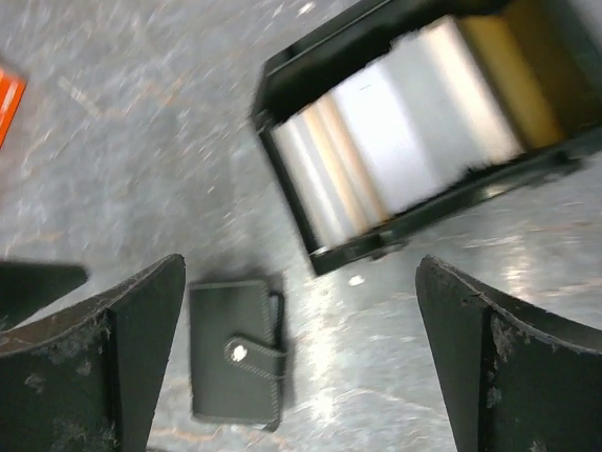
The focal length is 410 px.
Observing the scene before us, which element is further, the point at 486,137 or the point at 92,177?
the point at 92,177

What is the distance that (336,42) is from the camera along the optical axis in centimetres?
22.1

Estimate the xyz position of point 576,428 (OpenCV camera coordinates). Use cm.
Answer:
(4.4, 3.3, 6.6)

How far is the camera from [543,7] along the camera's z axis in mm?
188

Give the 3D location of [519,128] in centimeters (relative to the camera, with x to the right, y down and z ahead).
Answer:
(11.6, -5.2, 21.4)

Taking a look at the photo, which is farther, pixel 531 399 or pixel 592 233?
pixel 592 233

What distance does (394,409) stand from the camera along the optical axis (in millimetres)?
279

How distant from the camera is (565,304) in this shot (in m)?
0.243

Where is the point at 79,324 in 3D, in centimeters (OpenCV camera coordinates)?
(-4.8, 2.1, 8.8)

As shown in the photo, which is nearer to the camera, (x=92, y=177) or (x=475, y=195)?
(x=475, y=195)

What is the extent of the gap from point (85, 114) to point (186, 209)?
14.6 centimetres

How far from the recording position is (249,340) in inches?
11.73

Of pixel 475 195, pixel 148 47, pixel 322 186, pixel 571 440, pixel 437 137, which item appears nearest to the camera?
pixel 571 440

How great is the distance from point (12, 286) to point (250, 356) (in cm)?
16.3

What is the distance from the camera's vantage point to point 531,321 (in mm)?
86

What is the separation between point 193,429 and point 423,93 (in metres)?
0.306

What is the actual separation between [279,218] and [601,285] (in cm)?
20.9

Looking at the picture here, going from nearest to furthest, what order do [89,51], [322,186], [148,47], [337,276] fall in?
[322,186] → [337,276] → [148,47] → [89,51]

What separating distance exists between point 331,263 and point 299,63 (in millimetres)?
114

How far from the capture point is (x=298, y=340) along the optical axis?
0.304m

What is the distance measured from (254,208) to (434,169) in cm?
14.4

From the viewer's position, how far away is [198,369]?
317 mm

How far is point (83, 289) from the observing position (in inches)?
15.04
